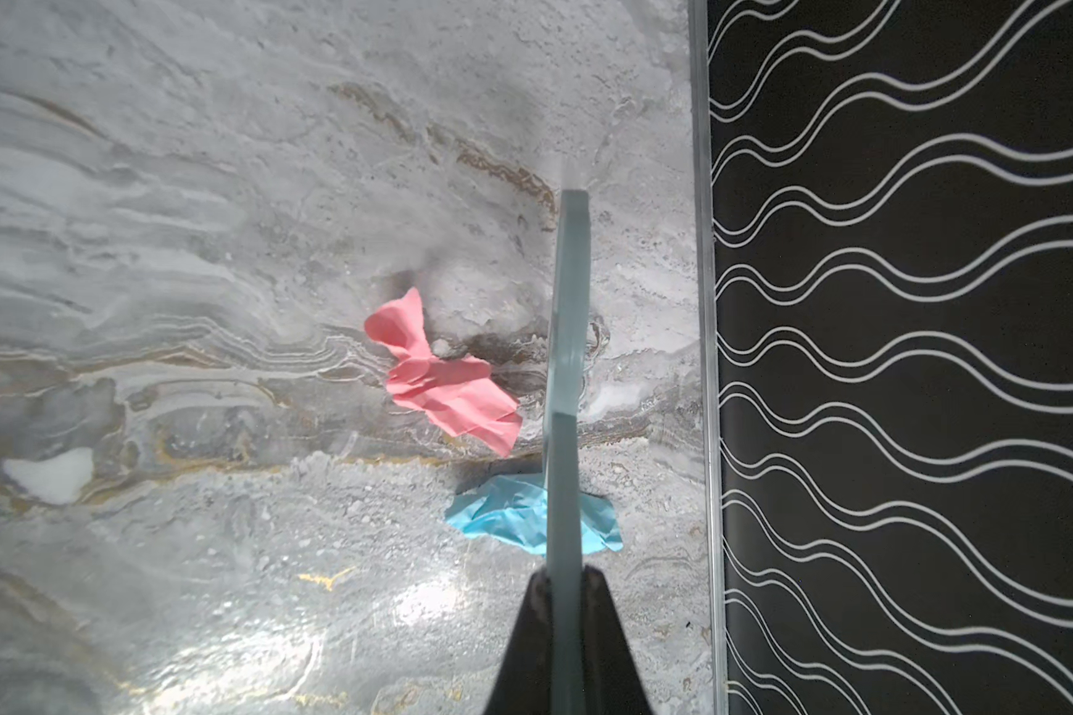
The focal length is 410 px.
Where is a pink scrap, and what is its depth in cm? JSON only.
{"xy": [441, 377], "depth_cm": 18.7}
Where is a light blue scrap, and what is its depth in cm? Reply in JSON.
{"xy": [505, 512], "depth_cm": 19.5}
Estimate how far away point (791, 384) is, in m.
0.27
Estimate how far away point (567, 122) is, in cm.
21.0
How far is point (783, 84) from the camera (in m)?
0.26
